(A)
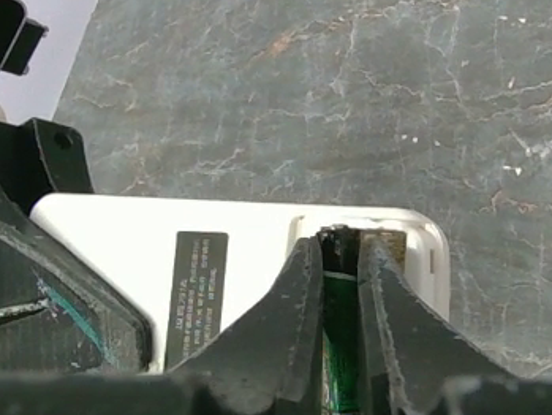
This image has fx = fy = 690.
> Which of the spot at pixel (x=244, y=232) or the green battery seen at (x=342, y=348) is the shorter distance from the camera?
The green battery seen at (x=342, y=348) is closest.
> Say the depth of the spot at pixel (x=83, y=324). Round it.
0.18 meters from the camera.
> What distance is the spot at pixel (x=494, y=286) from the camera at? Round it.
Roughly 0.29 meters.
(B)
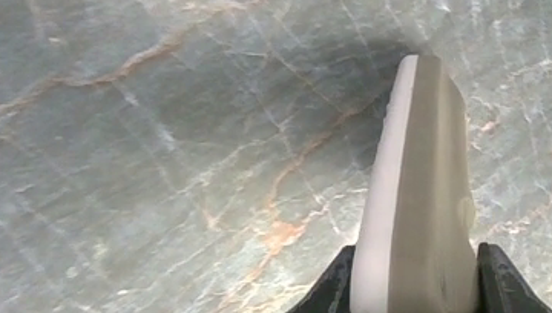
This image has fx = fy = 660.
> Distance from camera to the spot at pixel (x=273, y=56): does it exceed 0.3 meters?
no
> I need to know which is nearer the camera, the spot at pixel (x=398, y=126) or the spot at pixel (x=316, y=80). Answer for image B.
Closer: the spot at pixel (x=398, y=126)
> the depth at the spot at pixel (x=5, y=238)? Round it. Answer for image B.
Its depth is about 0.18 meters.
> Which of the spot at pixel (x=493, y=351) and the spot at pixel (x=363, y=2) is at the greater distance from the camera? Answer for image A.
The spot at pixel (x=363, y=2) is further.
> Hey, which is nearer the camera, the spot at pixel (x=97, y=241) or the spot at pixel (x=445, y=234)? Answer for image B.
the spot at pixel (x=445, y=234)
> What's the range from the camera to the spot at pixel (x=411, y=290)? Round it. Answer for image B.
About 0.10 meters.
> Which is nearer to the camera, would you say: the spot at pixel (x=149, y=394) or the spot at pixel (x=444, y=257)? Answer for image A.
That's the spot at pixel (x=149, y=394).
